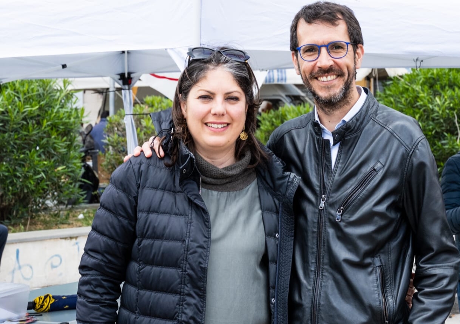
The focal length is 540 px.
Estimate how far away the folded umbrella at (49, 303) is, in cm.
330.9
